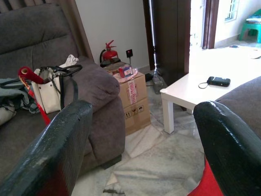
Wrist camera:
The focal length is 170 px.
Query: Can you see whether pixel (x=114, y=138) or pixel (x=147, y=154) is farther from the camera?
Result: pixel (x=147, y=154)
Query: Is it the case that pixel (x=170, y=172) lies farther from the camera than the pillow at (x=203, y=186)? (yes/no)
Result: yes
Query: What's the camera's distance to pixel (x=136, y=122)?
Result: 1.201 m
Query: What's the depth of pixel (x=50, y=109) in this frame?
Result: 0.833 m
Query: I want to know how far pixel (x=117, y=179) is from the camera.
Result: 0.949 m
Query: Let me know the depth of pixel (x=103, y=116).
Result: 0.825 m
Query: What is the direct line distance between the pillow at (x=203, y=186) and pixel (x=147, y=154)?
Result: 0.611 m
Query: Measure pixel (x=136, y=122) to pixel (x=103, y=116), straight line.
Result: 0.426 m
